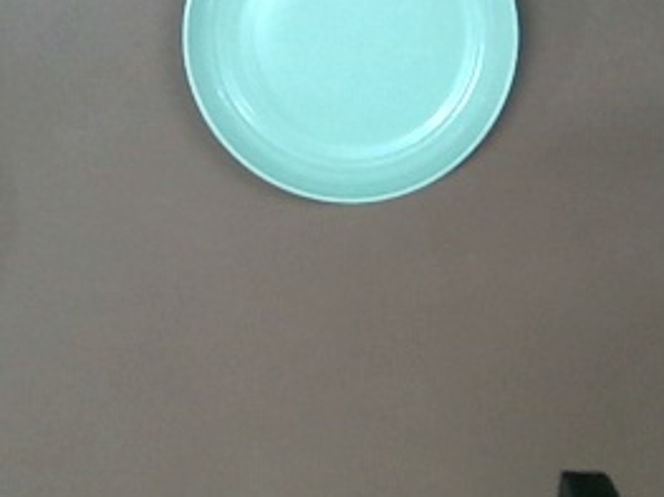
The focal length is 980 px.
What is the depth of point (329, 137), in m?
0.618
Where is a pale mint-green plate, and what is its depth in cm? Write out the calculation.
Location: (349, 18)
Opposite edges: (185, 35), (516, 35)
Span in the image = 516 - 185 = 331 px
Physical span ≈ 19.8 cm
Distance from the camera = focal length × physical span / span in the image = 980 × 19.8 / 331 = 58.6 cm
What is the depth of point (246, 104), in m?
0.611
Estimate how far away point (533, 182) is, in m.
0.626
